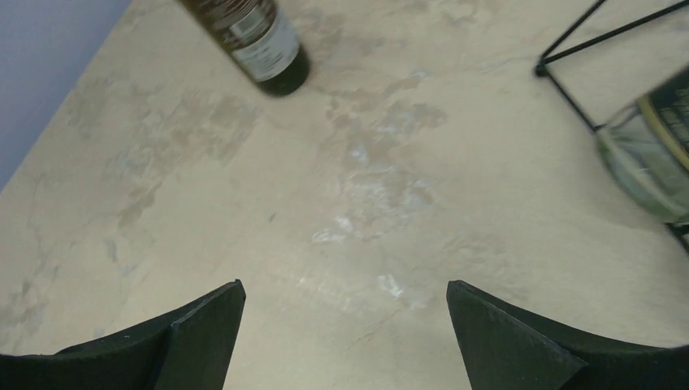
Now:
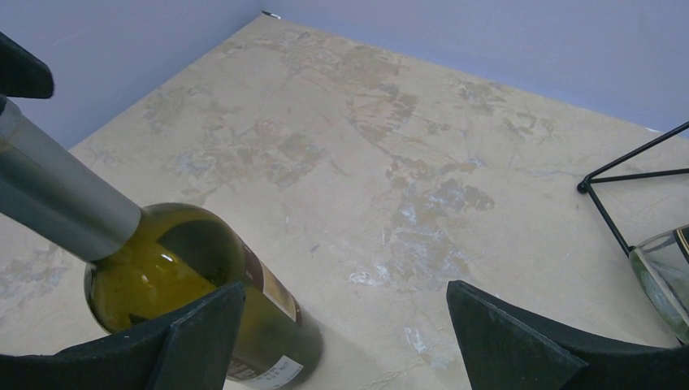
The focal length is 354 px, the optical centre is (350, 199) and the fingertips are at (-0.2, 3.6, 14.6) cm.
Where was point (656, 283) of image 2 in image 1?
[622, 164]
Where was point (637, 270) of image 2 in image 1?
[602, 152]
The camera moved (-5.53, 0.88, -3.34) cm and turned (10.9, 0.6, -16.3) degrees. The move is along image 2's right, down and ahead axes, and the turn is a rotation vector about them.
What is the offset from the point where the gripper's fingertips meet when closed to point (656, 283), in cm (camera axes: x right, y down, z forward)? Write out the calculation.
In image 1: (622, 164)
Lens distortion: small
With the camera's turn undone = (622, 164) rotated by (-10.9, -0.6, 16.3) degrees = (611, 309)
Disparity in x = 611 - 656 = -45 px
Pixels from centre = 611 - 350 = 261 px
Depth = (focal length · move right - pixels from centre · move ahead) / disparity = (354 · (-5.53) - 261 · (-3.34)) / (-45) = (-1957.62 - (-871.74)) / (-45) = -1085.88 / (-45) = 24.1 cm
Right of the camera ≈ 21.1 cm
Down from the camera ≈ 5.8 cm
Offset = (right, down, depth) - fingertips = (21.1, 5.8, 24.1) - (-0.2, 3.6, 14.6) = (21.3, 2.2, 9.5) cm
Between the fingers? no
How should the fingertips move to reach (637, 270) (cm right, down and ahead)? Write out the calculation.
In image 1: (602, 152)
Lens distortion: small
With the camera's turn undone = (602, 152) rotated by (-10.9, -0.6, 16.3) degrees = (593, 291)
Disparity in x = 593 - 637 = -44 px
Pixels from centre = 593 - 350 = 243 px
Depth = (focal length · move right - pixels from centre · move ahead) / disparity = (354 · (-5.53) - 243 · (-3.34)) / (-44) = (-1957.62 - (-811.62)) / (-44) = -1146 / (-44) = 26.0 cm
Right of the camera ≈ 21.4 cm
Down from the camera ≈ 5.3 cm
Offset = (right, down, depth) - fingertips = (21.4, 5.3, 26.0) - (-0.2, 3.6, 14.6) = (21.6, 1.7, 11.4) cm
Between the fingers? no
